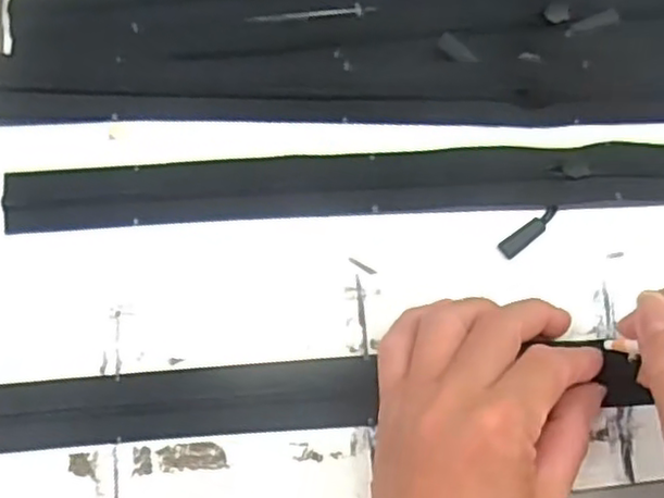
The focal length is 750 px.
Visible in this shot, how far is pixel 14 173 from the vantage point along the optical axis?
0.369 meters

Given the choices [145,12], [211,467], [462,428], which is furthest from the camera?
[145,12]

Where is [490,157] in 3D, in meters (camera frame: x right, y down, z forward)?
(0.076, -0.044, 0.355)

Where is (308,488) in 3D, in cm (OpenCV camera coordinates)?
(-1.1, 10.7, 33.1)

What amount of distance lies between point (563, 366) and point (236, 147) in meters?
0.185

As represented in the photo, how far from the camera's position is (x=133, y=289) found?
14.00 inches

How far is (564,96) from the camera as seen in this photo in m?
0.356

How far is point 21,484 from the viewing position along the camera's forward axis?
0.337 metres

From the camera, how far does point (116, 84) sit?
0.376 metres

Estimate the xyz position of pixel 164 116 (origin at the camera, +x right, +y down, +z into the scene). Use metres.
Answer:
(-0.083, -0.066, 0.375)

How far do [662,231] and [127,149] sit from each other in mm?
262

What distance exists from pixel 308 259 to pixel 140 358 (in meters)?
0.090

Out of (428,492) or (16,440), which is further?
(16,440)

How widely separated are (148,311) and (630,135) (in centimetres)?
24.6

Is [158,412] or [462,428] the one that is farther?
[158,412]

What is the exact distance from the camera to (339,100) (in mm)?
371

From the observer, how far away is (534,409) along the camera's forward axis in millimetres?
277

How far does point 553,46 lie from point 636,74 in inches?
1.66

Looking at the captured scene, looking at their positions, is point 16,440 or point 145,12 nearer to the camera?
point 16,440

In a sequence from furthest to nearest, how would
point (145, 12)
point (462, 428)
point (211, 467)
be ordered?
point (145, 12) → point (211, 467) → point (462, 428)

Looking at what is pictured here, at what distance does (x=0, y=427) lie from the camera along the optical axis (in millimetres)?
343

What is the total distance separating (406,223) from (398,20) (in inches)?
4.17

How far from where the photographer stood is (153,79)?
0.376 metres
